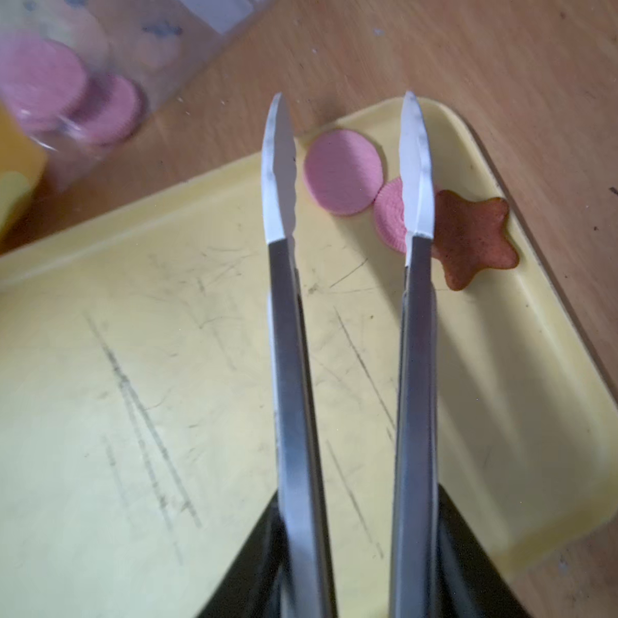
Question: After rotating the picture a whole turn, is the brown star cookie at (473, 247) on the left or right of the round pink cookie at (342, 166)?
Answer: Right.

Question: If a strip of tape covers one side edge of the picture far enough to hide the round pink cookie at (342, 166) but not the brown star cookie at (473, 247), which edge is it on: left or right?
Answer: Left.

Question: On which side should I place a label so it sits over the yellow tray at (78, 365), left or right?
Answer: Left.

